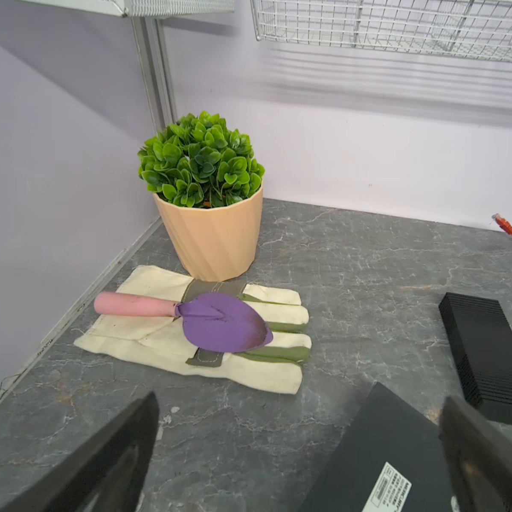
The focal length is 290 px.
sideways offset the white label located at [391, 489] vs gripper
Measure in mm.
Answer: For the white label located at [391, 489]: 77 millimeters right.
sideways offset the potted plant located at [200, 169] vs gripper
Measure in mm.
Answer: For the potted plant located at [200, 169]: 103 millimeters left.
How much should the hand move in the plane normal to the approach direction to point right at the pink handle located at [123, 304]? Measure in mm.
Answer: Aligning the claw with the pink handle located at [123, 304] in the gripper's own frame takes 193 millimeters left and 114 millimeters down.
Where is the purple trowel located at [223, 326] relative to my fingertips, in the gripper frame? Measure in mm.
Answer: The TCP reaches the purple trowel located at [223, 326] after a tool-frame translation of 73 millimeters left, 125 millimeters down and 192 millimeters forward.
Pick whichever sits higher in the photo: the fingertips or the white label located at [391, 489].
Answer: The fingertips are higher in the photo.
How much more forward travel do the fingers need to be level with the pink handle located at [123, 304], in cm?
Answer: 21.5 centimeters ahead.
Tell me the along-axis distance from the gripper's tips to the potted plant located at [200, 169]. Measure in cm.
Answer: 28.3 centimeters from the fingertips.
